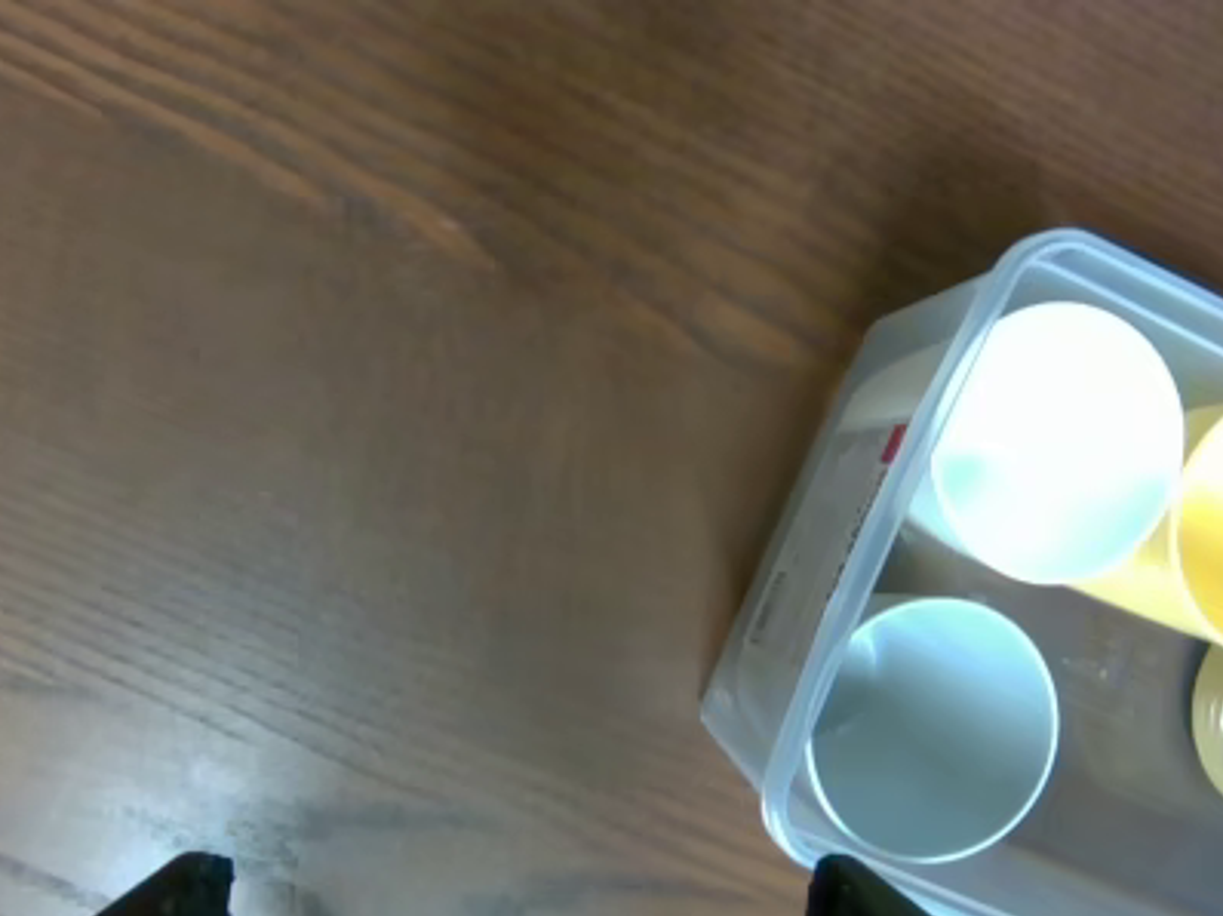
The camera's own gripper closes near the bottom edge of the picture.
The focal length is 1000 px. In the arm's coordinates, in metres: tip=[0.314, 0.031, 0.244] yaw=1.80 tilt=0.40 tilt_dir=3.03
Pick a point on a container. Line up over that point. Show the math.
Container: pixel (1132, 889)
Where the gripper would land: (396, 590)
Gap right in the picture ≈ 0.292 m
Gap up in the picture ≈ -0.122 m
Picture right, in the arm's axes = (cos(yaw), sin(yaw)) = (cos(1.80), sin(1.80)) = (-0.227, 0.974)
Picture up, in the arm's axes = (-sin(yaw), cos(yaw)) = (-0.974, -0.227)
Move = gap right · picture right + gap up · picture up = 0.292 · (-0.227, 0.974) + (-0.122) · (-0.974, -0.227) = (0.053, 0.312) m
Target = tip + move = (0.314, 0.031) + (0.053, 0.312) = (0.367, 0.343) m
Distance to move = √(0.053² + 0.312²) = 0.316 m
Lined up before moving (within 0.02 m)? 0.316 ≥ 0.02, so no
